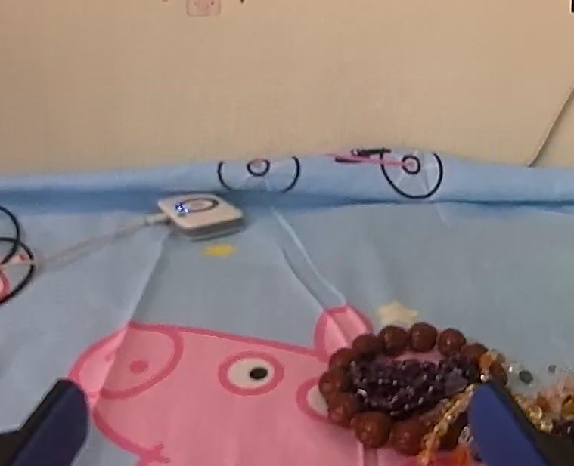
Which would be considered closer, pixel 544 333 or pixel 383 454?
pixel 383 454

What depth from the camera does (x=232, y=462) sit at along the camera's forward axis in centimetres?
18.2

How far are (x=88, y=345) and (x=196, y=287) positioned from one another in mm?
91

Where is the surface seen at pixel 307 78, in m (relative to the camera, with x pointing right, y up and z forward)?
(0.021, 0.160, 0.462)

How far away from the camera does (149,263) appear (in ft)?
1.161

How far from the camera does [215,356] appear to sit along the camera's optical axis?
251 millimetres

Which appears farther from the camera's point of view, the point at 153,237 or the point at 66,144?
the point at 66,144

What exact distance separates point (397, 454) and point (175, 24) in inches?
16.88

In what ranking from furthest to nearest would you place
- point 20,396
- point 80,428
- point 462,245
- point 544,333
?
point 462,245
point 544,333
point 20,396
point 80,428

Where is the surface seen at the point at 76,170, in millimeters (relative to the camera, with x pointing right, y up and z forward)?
(-234, 73, 480)

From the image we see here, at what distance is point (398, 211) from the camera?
0.449 m

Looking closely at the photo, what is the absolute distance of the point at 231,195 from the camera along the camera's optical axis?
0.460 metres

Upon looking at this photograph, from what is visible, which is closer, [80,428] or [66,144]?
[80,428]

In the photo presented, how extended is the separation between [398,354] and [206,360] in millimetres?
106

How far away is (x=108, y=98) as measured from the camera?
456 mm

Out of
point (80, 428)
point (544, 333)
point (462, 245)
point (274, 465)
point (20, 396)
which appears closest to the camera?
point (80, 428)

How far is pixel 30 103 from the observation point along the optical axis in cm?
44.8

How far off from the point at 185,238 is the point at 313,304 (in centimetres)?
15.0

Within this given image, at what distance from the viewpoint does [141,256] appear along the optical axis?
366 millimetres

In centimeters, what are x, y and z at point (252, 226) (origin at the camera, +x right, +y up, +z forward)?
(-3.1, 0.6, 42.0)

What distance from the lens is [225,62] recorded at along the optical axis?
17.76 inches

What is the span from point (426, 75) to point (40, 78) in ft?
1.367

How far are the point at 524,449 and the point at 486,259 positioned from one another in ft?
0.997
